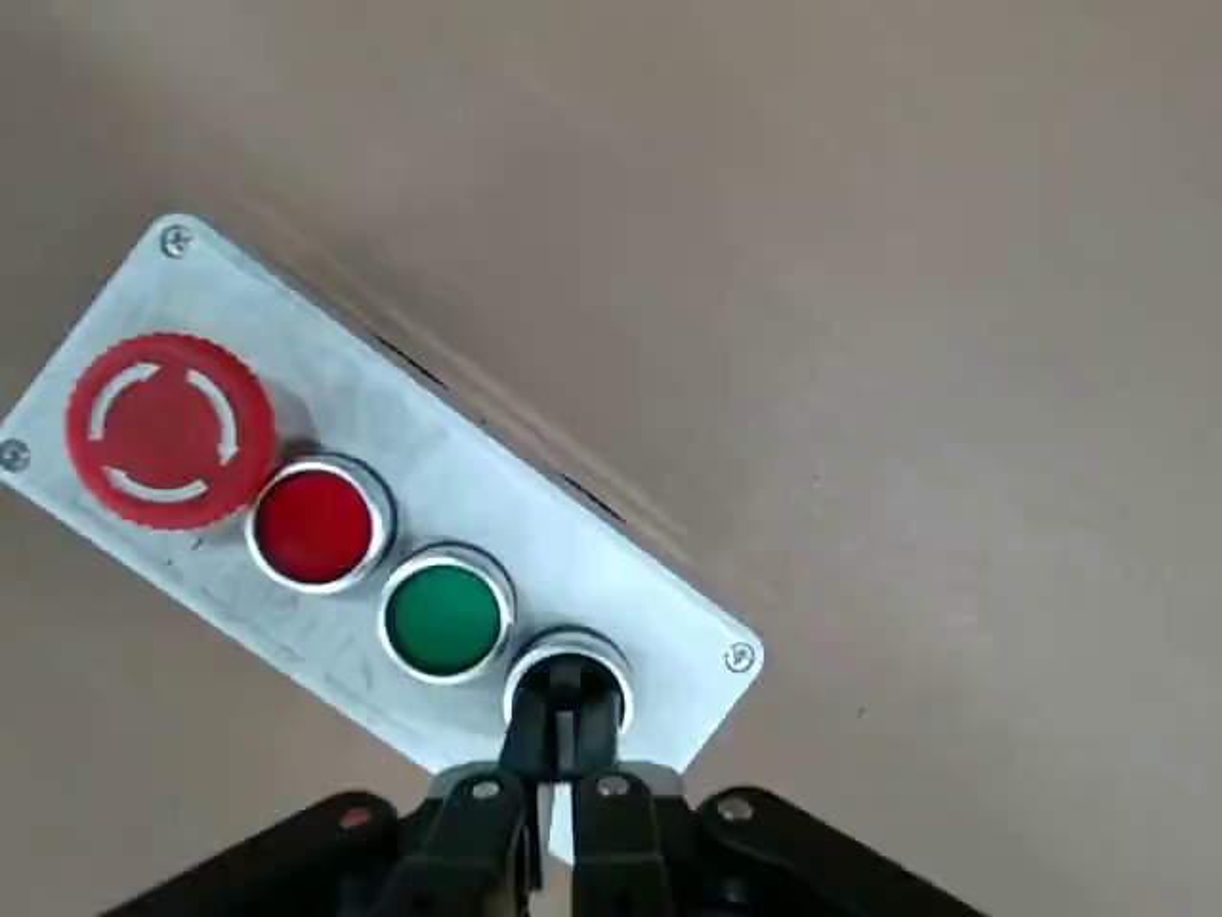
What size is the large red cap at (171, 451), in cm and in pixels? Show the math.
Physical span ≈ 3.8 cm
Opposite edges: (171, 333), (171, 528)
Span in pixels = 528 − 333 = 195 px
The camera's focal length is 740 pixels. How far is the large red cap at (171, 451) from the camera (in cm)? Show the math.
Distance = focal length × physical span ÷ span in pixels = 740 × 3.8 ÷ 195 = 14.4 cm
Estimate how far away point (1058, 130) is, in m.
0.233
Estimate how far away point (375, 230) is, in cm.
22.1
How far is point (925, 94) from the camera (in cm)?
22.9
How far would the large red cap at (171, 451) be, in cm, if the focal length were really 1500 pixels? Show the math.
Distance = focal length × physical span ÷ span in pixels = 1500 × 3.8 ÷ 195 = 29.2 cm
